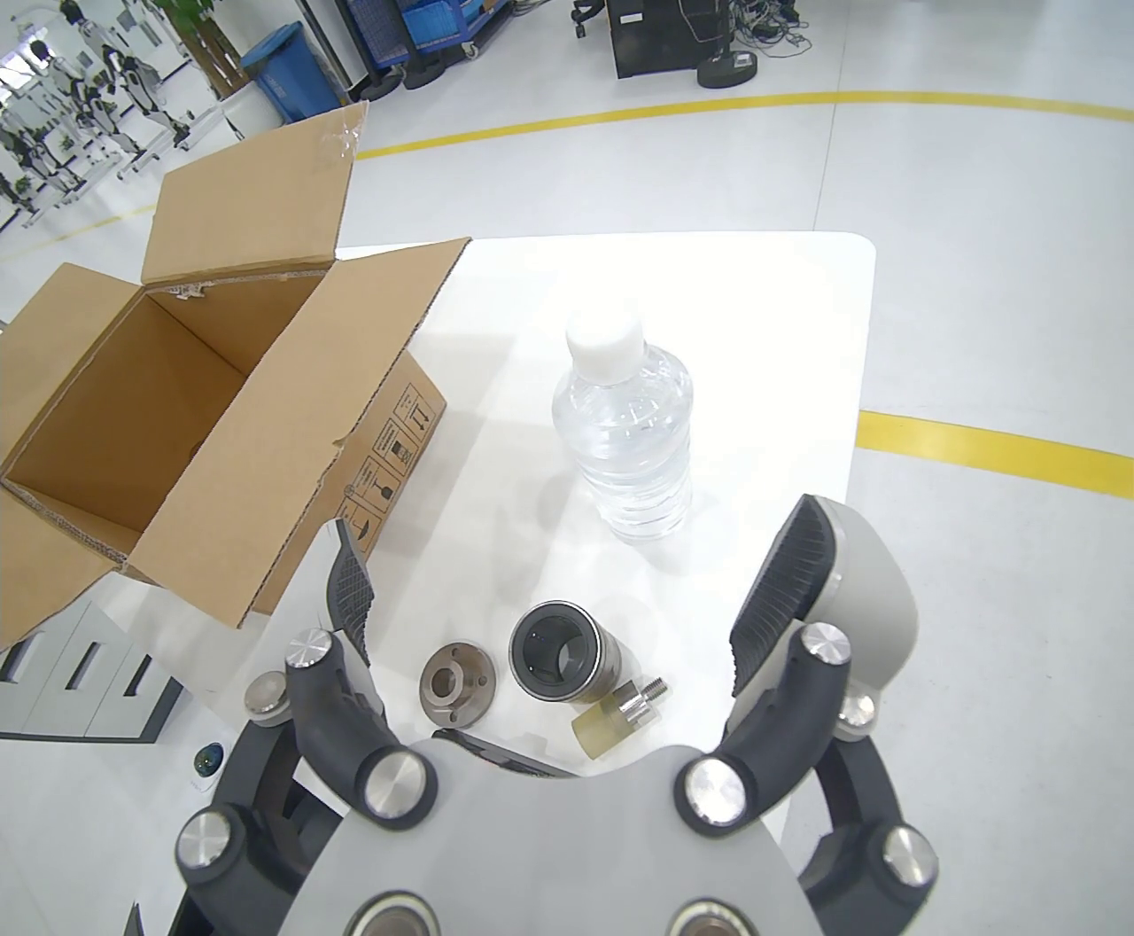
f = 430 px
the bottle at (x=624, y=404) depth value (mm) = 180
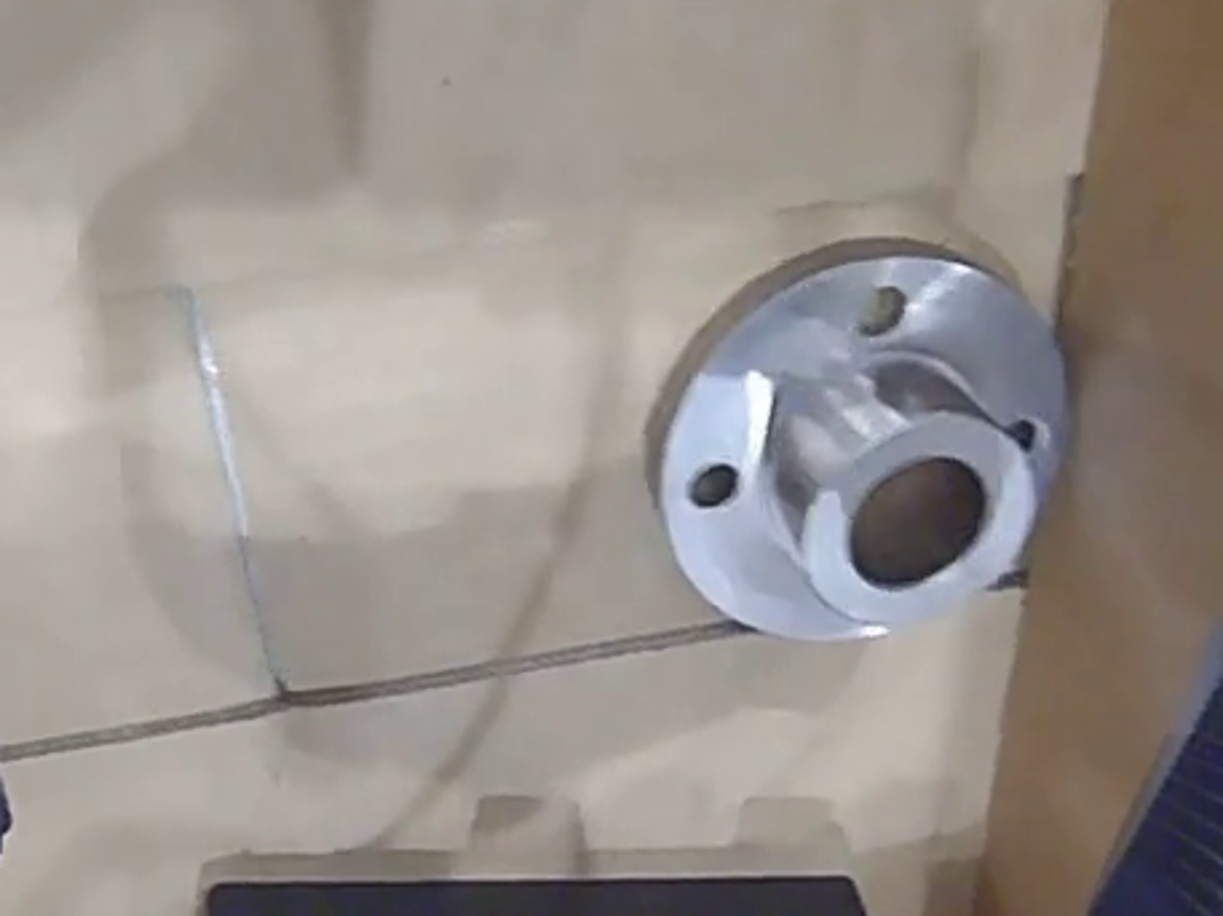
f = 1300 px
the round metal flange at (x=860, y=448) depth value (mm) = 161
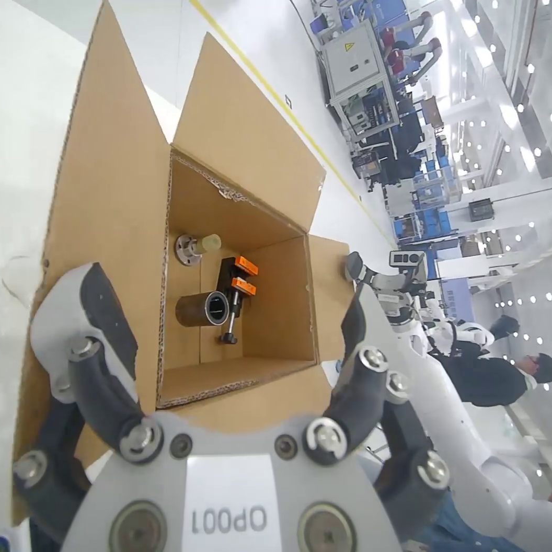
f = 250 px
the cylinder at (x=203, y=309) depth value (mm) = 364
